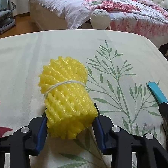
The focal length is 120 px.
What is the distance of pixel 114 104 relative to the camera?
0.146 m

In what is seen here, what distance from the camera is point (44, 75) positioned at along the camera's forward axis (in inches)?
3.93

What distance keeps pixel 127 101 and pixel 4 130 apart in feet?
0.538

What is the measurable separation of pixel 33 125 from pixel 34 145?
2.1 cm

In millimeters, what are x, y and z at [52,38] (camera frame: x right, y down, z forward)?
(-67, -101, 234)

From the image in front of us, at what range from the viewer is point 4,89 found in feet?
0.456

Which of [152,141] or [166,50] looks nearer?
[152,141]

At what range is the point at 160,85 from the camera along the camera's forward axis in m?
0.182

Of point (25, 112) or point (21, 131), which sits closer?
point (21, 131)

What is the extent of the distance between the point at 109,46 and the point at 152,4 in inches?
68.05

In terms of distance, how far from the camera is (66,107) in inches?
3.34

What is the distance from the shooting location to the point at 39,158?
9.3 centimetres

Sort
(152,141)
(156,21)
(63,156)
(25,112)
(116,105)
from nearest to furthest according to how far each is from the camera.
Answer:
(152,141), (63,156), (25,112), (116,105), (156,21)

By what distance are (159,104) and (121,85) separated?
0.244ft

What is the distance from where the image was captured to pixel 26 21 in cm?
181.2

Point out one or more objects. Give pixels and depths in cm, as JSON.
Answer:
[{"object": "floral worktop", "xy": [10, 58], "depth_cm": 18.3}]

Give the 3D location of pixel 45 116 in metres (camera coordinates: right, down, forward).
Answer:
(-0.032, 0.028, 0.091)

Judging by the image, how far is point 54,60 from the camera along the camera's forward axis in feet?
0.349
